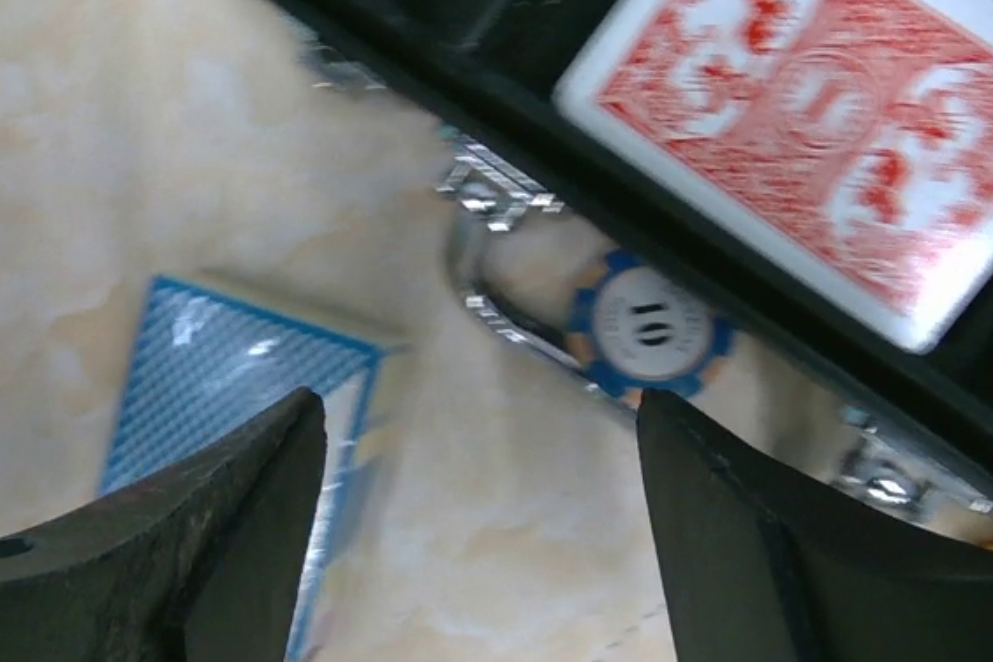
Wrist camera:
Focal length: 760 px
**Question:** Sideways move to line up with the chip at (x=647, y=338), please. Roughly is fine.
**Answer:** 4 cm right

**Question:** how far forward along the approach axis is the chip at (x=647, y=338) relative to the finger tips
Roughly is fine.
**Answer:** 3 cm

